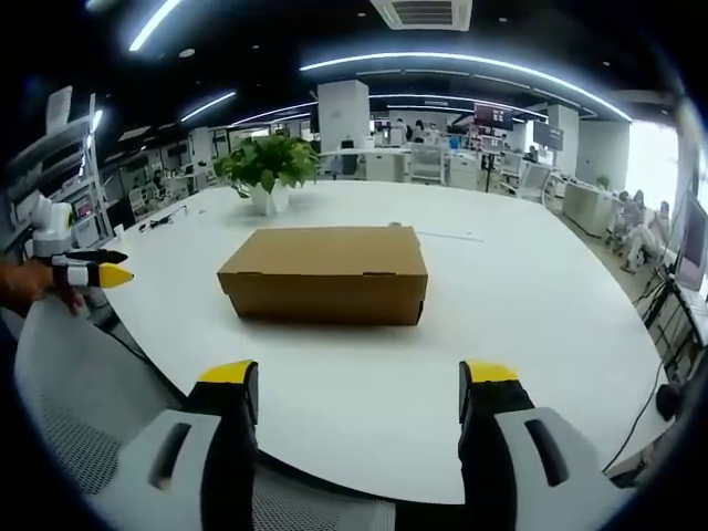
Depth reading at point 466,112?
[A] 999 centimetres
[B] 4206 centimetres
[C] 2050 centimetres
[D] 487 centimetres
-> D
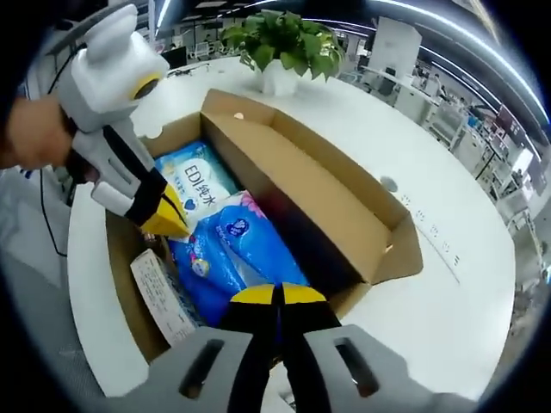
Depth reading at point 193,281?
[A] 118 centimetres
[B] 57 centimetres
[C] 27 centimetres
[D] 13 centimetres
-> D
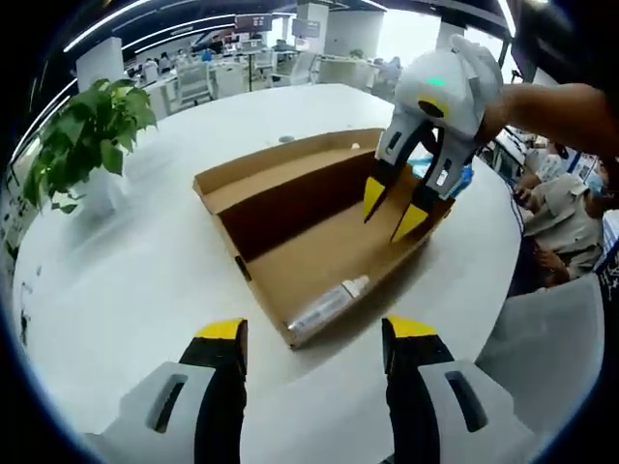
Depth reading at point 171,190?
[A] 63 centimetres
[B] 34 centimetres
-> B
